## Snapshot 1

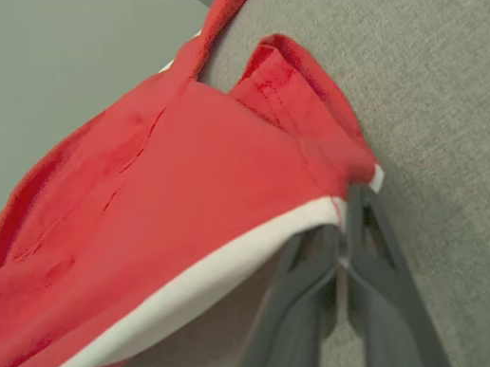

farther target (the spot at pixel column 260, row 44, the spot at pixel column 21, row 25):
the spot at pixel column 21, row 25
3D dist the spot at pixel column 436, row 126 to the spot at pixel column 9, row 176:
82 cm
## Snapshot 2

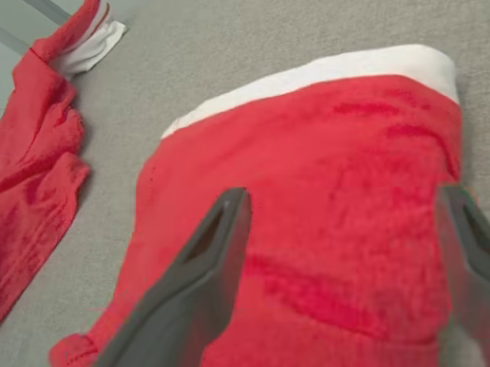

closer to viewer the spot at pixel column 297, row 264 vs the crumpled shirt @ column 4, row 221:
the spot at pixel column 297, row 264
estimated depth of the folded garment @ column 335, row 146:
16 cm
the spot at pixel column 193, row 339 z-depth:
8 cm
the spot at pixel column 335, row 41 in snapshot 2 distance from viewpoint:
24 cm
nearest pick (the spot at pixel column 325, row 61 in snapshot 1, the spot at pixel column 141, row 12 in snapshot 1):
the spot at pixel column 325, row 61 in snapshot 1
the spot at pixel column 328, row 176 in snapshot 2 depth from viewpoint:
16 cm
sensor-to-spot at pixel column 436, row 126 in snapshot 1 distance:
13 cm
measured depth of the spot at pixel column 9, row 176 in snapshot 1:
82 cm
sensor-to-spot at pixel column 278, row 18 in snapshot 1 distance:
22 cm
